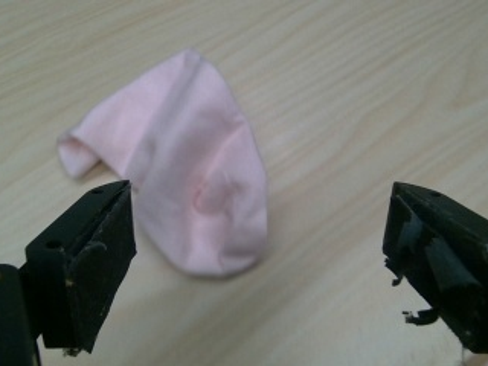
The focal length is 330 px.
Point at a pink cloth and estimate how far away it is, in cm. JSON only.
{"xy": [215, 192], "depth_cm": 18.2}
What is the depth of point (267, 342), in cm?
16.0
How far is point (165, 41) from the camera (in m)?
0.232
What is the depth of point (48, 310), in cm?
6.7
